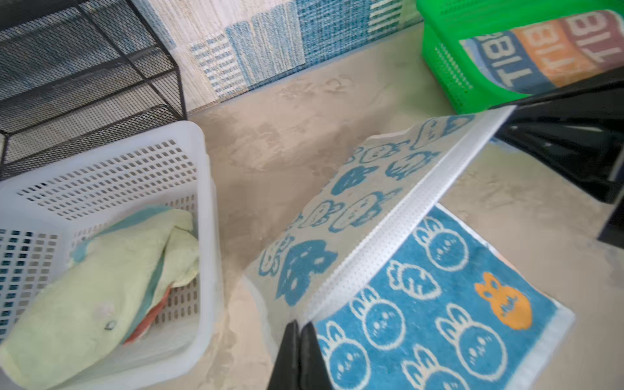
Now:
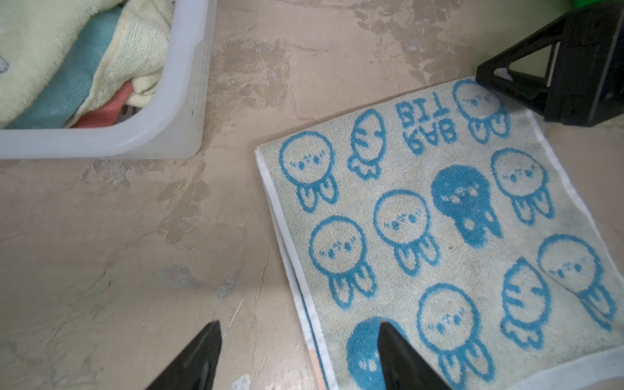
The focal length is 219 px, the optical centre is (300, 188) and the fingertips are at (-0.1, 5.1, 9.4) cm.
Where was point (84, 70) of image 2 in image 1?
[149, 293]
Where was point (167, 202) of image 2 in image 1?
[209, 355]
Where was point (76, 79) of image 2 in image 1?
[146, 302]
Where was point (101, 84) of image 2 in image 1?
[158, 294]
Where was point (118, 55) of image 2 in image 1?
[166, 276]
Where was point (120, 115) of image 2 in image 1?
[167, 296]
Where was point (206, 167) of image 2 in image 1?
[231, 318]
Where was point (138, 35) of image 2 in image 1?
[176, 260]
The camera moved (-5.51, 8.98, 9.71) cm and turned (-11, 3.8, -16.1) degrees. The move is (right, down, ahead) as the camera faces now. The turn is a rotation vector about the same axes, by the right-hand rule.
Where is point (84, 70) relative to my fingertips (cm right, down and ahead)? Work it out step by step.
Match in image 1: (149, 293)
Lens distortion: small, but non-square pixels can throw off triangulation
Estimated depth ≈ 15.6 cm
Right of the camera ≈ -15.4 cm
Down from the camera ≈ -7.9 cm
From the fingertips = (right, down, depth) - fingertips = (-15.4, -7.9, 15.6) - (-0.1, 5.1, 9.4) = (-15.3, -13.0, 6.2) cm
Between the fingers? no
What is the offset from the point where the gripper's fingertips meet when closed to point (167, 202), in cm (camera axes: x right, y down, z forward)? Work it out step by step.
Match in image 1: (209, 355)
Lens distortion: small, but non-square pixels can throw off triangulation
Estimated depth ≈ 20.1 cm
Right of the camera = (x - centre x) · depth / focal length = (167 - 300) · 20.1 / 219 = -12.2 cm
Down from the camera = (y - centre y) · depth / focal length = (202 - 188) · 20.1 / 219 = 1.3 cm
From the fingertips = (right, down, depth) - fingertips = (-12.2, 1.3, 20.1) - (-0.1, 5.1, 9.4) = (-12.1, -3.8, 10.7) cm
Between the fingers? no
